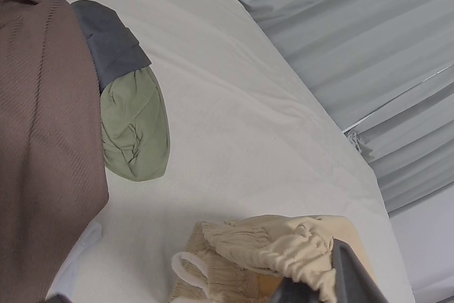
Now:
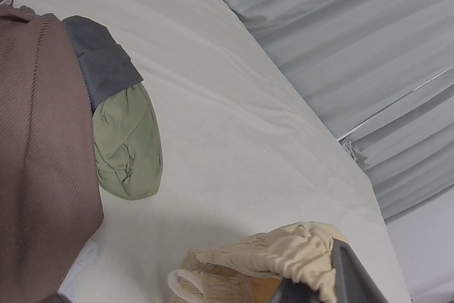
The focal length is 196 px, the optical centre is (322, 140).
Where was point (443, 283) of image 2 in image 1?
[445, 278]
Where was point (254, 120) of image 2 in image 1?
[261, 107]
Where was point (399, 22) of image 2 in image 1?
[407, 14]
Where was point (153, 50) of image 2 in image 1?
[161, 36]
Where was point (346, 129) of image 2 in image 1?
[351, 121]
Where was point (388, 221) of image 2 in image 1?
[391, 214]
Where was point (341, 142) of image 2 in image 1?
[346, 134]
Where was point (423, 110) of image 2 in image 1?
[430, 103]
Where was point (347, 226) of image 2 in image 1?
[352, 215]
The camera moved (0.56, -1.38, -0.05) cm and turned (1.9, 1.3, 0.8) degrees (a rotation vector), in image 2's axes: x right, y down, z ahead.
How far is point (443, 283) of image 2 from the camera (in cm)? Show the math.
Match in image 1: (445, 278)
Lens distortion: too large to triangulate
Depth ≈ 160.5 cm
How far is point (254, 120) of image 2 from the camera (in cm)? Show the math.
Match in image 1: (261, 107)
Lens distortion: small
Without the rotation = (261, 107) rotated by (-1.9, -1.3, -0.8) degrees = (256, 114)
Shift in y = 114 - 120 = -6 px, too small to triangulate
Depth ≈ 52.2 cm
